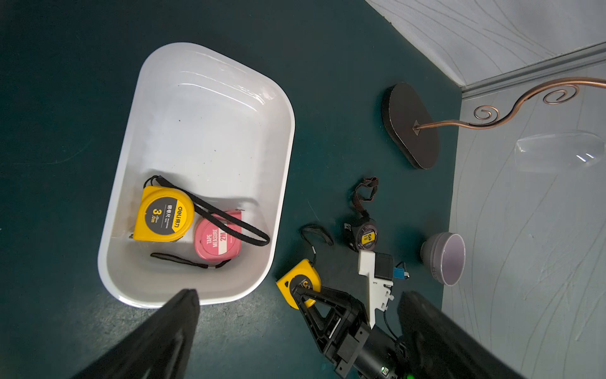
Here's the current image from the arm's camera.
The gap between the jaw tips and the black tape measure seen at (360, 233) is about 305mm.
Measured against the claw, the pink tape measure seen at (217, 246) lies left.
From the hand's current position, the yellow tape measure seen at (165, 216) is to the left.
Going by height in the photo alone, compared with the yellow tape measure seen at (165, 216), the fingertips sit lower.
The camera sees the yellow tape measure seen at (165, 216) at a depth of 232mm.
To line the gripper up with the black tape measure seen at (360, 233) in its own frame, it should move 109mm right and 157mm down.
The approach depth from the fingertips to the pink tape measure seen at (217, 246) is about 142mm.
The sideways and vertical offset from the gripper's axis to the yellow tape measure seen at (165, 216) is 147mm left and 47mm down.
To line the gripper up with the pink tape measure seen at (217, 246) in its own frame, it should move 102mm left and 98mm down.
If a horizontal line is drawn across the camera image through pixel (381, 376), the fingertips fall above it.
